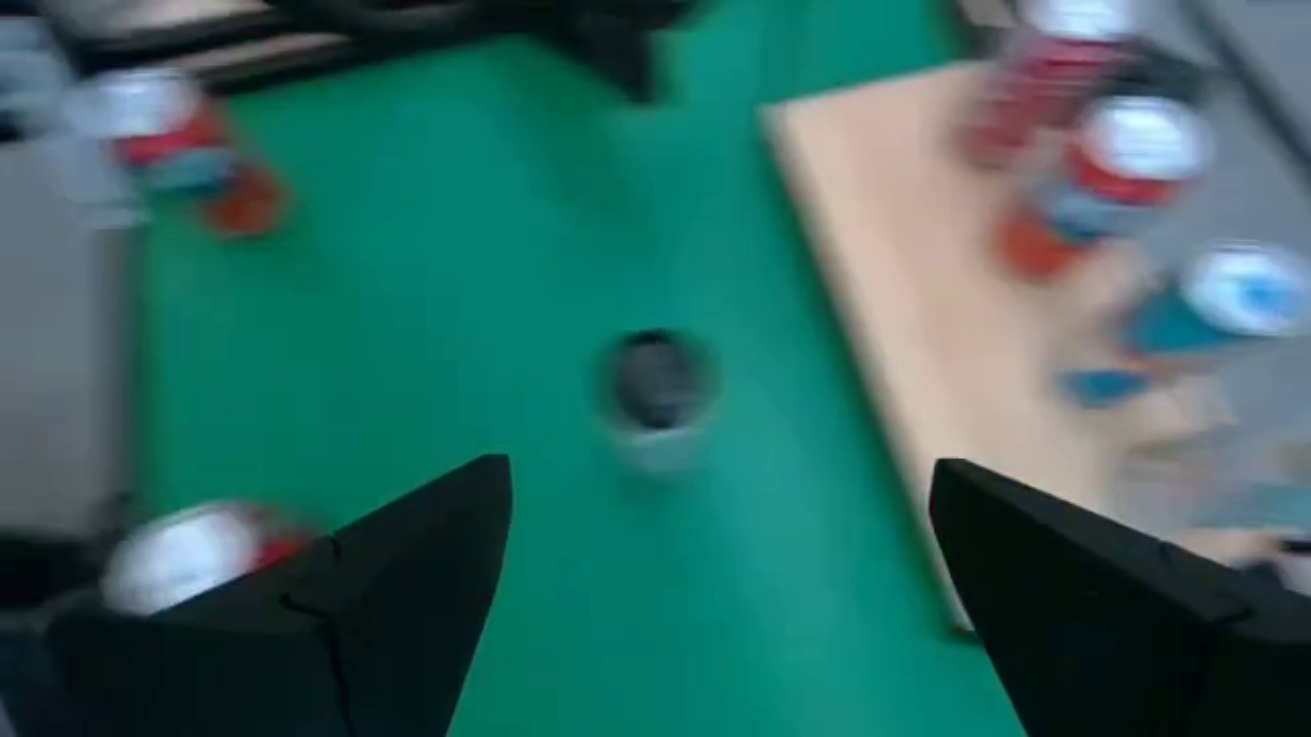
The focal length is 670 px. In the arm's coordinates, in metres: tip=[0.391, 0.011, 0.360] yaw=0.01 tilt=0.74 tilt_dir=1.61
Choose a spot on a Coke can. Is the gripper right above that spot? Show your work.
Coke can: pixel (1135, 154)
Going straight down, the gripper lands at: (689, 601)
Offset right in the picture ≈ 0.235 m
Offset up in the picture ≈ 0.214 m
Picture right, in the arm's axes = (cos(yaw), sin(yaw)) = (cos(0.01), sin(0.01)) = (1.000, 0.010)
Picture up, in the arm's axes = (-sin(yaw), cos(yaw)) = (-0.010, 1.000)
Move = offset right × picture right + offset up × picture up = 0.235 × (1.000, 0.010) + 0.214 × (-0.010, 1.000) = (0.233, 0.216) m
Target = tip + move = (0.391, 0.011) + (0.233, 0.216) = (0.624, 0.227) m
Length of the move = √(0.233² + 0.216²) = 0.318 m
Lined up (within 0.02 m)? 0.318 ≥ 0.02, so no
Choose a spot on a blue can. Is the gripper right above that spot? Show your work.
Blue can: pixel (1236, 297)
Going straight down, the gripper lands at: (689, 601)
Offset right in the picture ≈ 0.263 m
Offset up in the picture ≈ 0.130 m
Picture right, in the arm's axes = (cos(yaw), sin(yaw)) = (cos(0.01), sin(0.01)) = (1.000, 0.010)
Picture up, in the arm's axes = (-sin(yaw), cos(yaw)) = (-0.010, 1.000)
Move = offset right × picture right + offset up × picture up = 0.263 × (1.000, 0.010) + 0.130 × (-0.010, 1.000) = (0.262, 0.133) m
Target = tip + move = (0.391, 0.011) + (0.262, 0.133) = (0.653, 0.144) m
Length of the move = √(0.262² + 0.133²) = 0.294 m
Lined up (within 0.02 m)? 0.294 ≥ 0.02, so no
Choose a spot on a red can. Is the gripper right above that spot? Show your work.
Red can: pixel (1068, 41)
Going straight down, the gripper lands at: (689, 601)
Offset right in the picture ≈ 0.222 m
Offset up in the picture ≈ 0.301 m
Picture right, in the arm's axes = (cos(yaw), sin(yaw)) = (cos(0.01), sin(0.01)) = (1.000, 0.010)
Picture up, in the arm's axes = (-sin(yaw), cos(yaw)) = (-0.010, 1.000)
Move = offset right × picture right + offset up × picture up = 0.222 × (1.000, 0.010) + 0.301 × (-0.010, 1.000) = (0.219, 0.303) m
Target = tip + move = (0.391, 0.011) + (0.219, 0.303) = (0.610, 0.314) m
Length of the move = √(0.219² + 0.303²) = 0.374 m
Lined up (within 0.02 m)? 0.374 ≥ 0.02, so no
